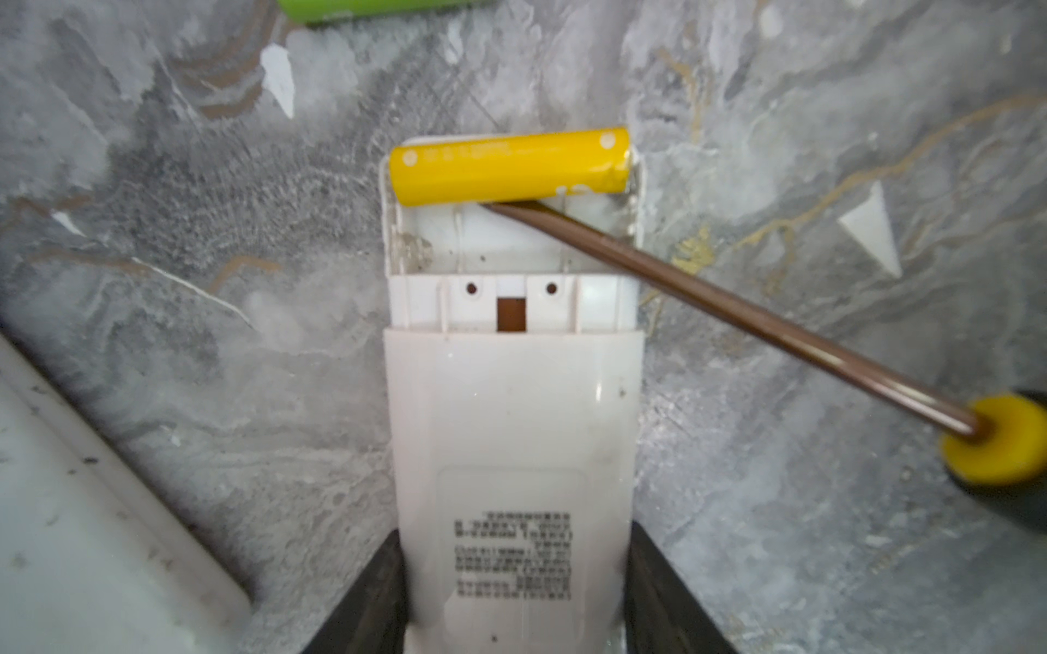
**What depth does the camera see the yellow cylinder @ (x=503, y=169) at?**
about 67mm

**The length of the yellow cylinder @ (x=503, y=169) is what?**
about 44mm

